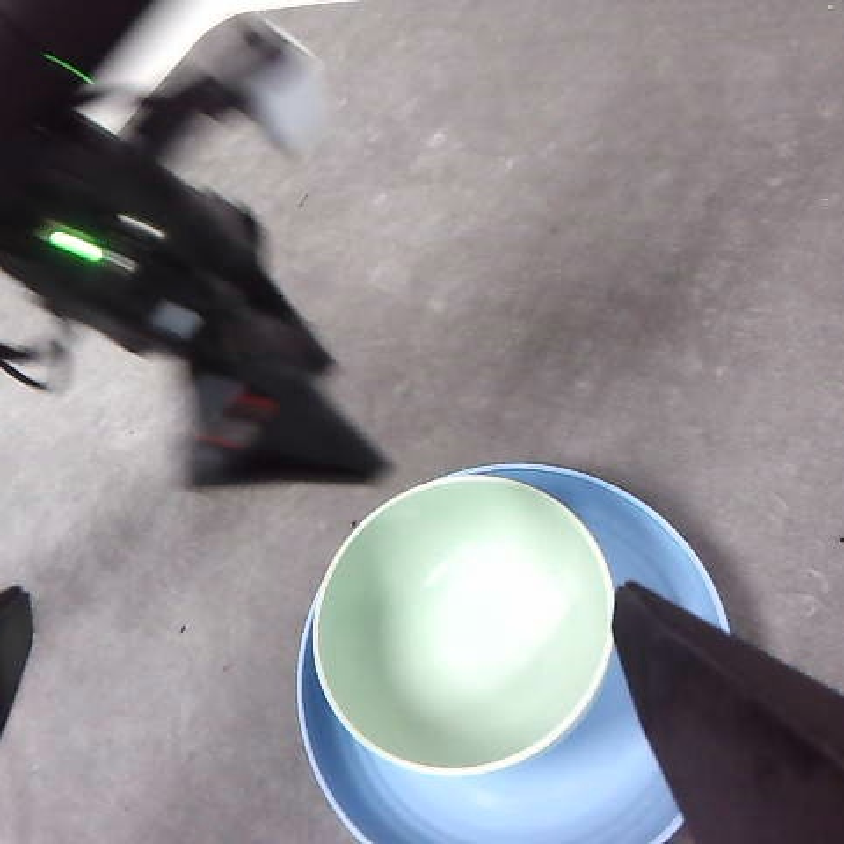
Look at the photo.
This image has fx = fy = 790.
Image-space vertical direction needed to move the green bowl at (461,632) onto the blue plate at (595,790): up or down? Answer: down
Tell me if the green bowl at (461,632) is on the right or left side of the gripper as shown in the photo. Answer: right
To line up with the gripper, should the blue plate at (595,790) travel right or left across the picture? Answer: left
